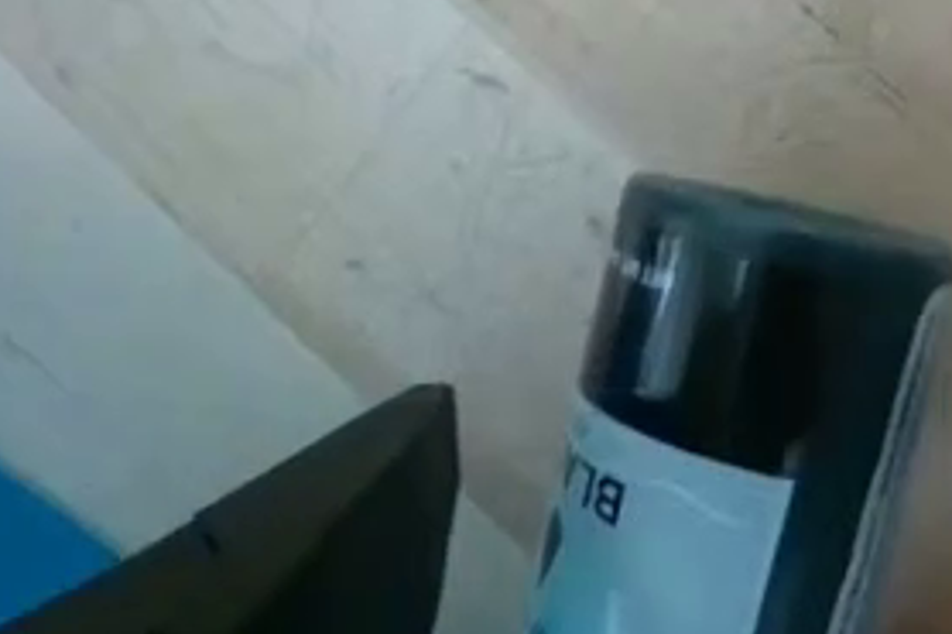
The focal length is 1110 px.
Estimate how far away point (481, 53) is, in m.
0.141
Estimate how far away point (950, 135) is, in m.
0.130
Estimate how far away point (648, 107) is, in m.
0.137
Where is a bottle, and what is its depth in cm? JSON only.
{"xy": [775, 303], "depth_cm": 9.7}
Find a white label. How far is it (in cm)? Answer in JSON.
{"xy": [662, 539], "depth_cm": 9.9}
